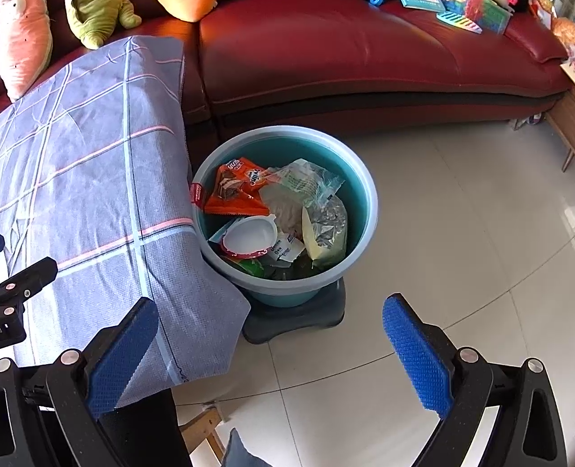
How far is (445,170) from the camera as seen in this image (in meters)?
0.899

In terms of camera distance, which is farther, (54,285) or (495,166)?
(495,166)

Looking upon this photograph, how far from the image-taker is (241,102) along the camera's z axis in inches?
22.23

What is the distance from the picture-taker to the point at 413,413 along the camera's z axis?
0.569 metres

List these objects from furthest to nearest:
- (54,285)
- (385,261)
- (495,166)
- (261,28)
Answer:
(495,166) → (385,261) → (261,28) → (54,285)

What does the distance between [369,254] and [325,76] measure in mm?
492

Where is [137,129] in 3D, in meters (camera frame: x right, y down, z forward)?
(-0.195, -0.136, 0.304)

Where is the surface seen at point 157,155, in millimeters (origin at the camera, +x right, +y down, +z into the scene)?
(-148, -89, 283)

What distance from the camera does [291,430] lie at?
0.565 meters

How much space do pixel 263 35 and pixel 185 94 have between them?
0.809 feet

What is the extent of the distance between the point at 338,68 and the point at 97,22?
750mm

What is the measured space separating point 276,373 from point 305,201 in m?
0.486

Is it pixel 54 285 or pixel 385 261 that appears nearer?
pixel 54 285

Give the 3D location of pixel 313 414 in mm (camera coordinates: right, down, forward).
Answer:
(72, 455, 584)

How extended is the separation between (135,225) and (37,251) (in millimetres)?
149

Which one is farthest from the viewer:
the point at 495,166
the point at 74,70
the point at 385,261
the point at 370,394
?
the point at 495,166

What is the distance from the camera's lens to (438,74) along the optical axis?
0.600 metres

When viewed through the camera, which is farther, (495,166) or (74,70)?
(495,166)

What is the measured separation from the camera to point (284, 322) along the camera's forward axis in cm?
59.1

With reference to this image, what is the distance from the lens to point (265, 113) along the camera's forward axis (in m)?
0.636

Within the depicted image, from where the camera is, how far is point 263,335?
617 mm

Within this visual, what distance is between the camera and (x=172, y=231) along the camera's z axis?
0.242 meters

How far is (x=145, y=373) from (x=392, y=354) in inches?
25.15
